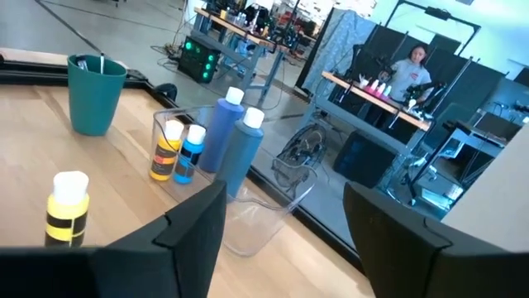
Would you say the teal cup is closer to the viewer than the yellow paint bottle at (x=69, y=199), or farther from the viewer?
=> farther
quick check: the teal cup to the left of gripper? Return a boolean.
=> True
To get the teal cup onto the yellow paint bottle, is the required image direction down or up?
=> down
Judging by the photo, is the yellow paint bottle left of the gripper fingertips or right of them?
=> left
